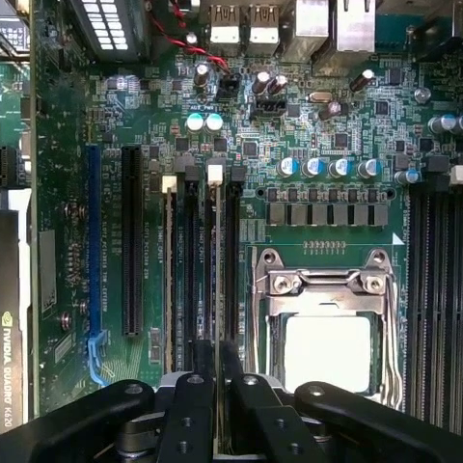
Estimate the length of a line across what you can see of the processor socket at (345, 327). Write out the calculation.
Actual span ~ 6.7 cm
Edges: (266, 327), (397, 328)
Span in pixels = sqrt((397 - 266)**2 + (328 - 327)**2) = 131 px
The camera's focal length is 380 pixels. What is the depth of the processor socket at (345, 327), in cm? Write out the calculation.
Distance from the camera = focal length * actual span / span in pixels = 380 * 6.7 / 131 = 19.4 cm
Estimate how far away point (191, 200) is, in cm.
18.0
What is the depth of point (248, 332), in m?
0.188
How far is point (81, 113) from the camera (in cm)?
16.2
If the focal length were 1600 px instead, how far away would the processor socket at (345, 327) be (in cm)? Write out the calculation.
Distance from the camera = focal length * actual span / span in pixels = 1600 * 6.7 / 131 = 81.8 cm
